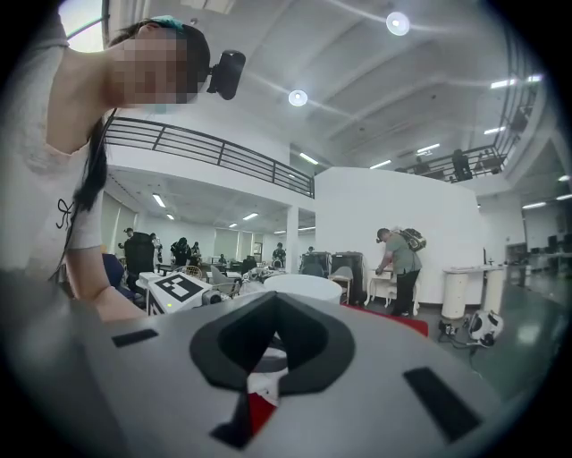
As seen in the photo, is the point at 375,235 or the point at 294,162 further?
the point at 294,162

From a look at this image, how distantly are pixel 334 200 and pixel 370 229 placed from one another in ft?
4.14

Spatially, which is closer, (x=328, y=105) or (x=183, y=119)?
(x=183, y=119)

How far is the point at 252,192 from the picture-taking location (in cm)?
303.2

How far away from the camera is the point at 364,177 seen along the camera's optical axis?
2.85 meters

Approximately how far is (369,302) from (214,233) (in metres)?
5.60

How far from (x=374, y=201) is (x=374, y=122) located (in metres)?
3.31

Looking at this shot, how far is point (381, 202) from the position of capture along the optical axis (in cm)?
244.6

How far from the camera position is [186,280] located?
0.17m

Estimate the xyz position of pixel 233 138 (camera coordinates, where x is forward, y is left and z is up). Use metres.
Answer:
(2.923, 1.233, 2.254)

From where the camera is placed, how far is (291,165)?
4.08 meters

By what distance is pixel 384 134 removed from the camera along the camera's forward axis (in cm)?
365.9

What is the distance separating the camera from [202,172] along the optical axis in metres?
2.46

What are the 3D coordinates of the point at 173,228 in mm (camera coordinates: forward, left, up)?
(4429, 4242, -27)

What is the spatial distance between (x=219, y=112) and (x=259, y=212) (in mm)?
3160

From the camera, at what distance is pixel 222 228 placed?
5.28 metres

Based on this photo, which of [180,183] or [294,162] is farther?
[294,162]
